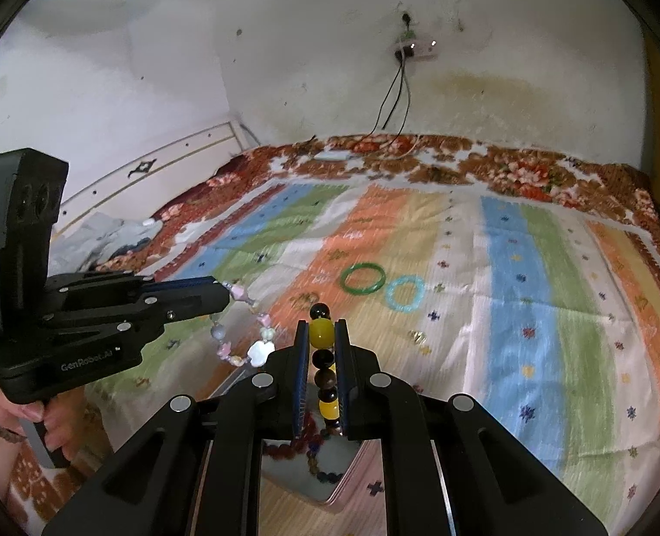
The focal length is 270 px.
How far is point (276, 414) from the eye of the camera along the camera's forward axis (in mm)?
68

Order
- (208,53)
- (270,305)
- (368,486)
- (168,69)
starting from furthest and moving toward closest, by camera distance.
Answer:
1. (208,53)
2. (168,69)
3. (270,305)
4. (368,486)

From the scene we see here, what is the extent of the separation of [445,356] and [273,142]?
4.273ft

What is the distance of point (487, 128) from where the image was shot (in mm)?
798

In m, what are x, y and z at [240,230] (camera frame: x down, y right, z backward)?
(-0.094, -0.224, -0.639)

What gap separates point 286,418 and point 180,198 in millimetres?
1051

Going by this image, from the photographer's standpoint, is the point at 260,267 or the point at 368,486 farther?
the point at 260,267

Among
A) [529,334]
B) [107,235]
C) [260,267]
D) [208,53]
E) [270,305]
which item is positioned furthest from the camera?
[208,53]

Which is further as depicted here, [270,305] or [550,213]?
[550,213]

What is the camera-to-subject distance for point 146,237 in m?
0.670

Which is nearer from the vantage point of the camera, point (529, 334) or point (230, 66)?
point (529, 334)

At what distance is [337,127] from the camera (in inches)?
42.36

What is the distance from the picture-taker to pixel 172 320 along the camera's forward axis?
122 millimetres

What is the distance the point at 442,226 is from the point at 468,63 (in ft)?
2.452

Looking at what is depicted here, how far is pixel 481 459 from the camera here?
44mm

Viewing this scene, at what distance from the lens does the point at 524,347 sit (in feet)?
0.862

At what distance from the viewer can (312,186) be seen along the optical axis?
2.703 ft

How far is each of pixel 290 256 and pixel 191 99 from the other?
1103mm

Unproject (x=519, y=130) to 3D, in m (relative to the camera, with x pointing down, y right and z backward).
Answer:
(-0.529, 0.738, -0.733)

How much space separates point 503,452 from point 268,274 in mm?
451

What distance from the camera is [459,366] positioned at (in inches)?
10.58

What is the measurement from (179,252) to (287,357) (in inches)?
24.76

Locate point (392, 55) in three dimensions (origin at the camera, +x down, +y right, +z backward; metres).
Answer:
(-0.833, 0.248, -0.774)
